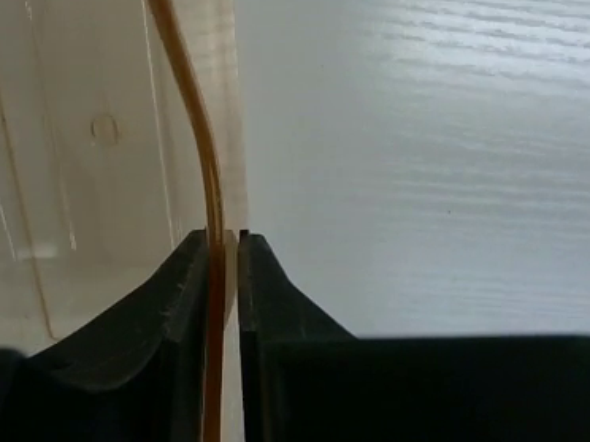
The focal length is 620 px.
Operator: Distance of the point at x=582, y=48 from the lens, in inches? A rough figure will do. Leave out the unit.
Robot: 7
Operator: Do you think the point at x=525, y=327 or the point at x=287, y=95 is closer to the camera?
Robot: point at x=287, y=95
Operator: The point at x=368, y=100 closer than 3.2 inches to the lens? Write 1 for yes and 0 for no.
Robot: 0
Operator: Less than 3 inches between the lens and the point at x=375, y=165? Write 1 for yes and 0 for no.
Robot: 0
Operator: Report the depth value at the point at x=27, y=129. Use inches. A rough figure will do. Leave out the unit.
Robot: 7
